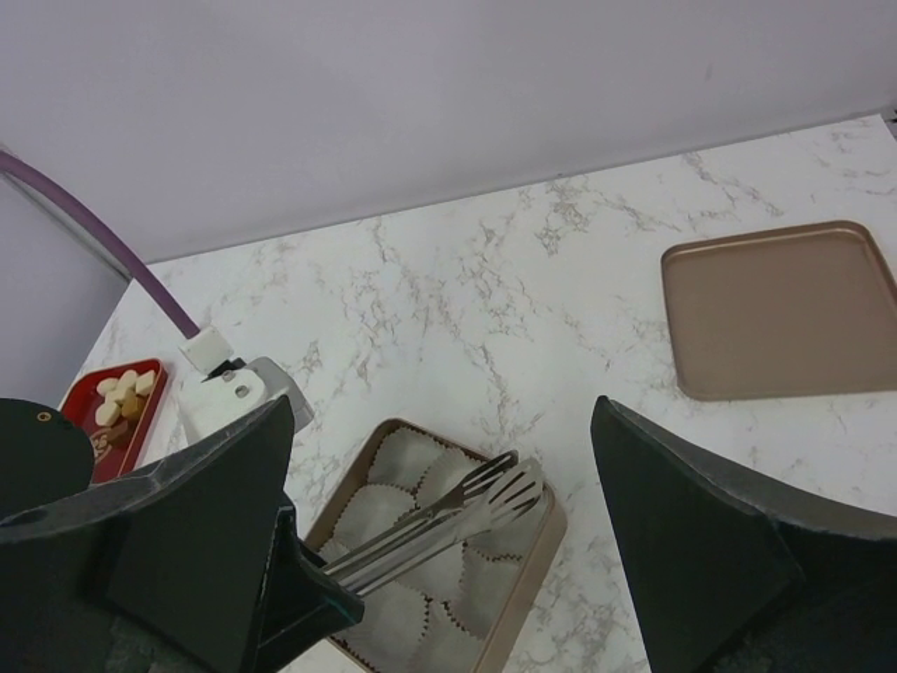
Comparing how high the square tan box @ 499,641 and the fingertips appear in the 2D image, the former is lower.
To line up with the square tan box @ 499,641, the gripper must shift right.
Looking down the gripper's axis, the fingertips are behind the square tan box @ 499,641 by 7 millimeters.
